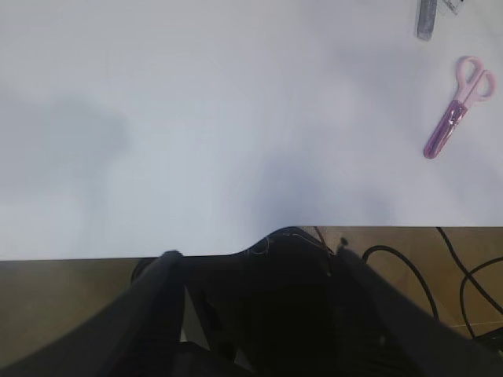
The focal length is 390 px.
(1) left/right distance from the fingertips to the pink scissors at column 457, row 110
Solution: 0.210 m to the right
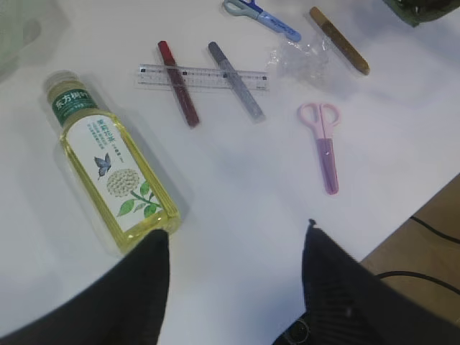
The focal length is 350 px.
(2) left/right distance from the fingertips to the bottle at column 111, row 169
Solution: 0.110 m to the left
